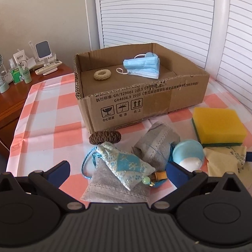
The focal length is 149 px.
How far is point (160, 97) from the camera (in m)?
0.24
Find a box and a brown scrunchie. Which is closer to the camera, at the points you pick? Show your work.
Box: pixel (139, 101), depth ≈ 23.4 cm
Brown scrunchie: pixel (105, 137), depth ≈ 21.0 cm
Comparison: 21.0 < 23.4
Closer: brown scrunchie
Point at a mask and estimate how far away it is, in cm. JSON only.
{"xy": [142, 67], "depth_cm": 32.9}
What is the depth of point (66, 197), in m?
0.07
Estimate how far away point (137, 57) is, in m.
0.43
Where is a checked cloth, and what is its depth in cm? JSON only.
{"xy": [44, 121], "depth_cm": 29.0}
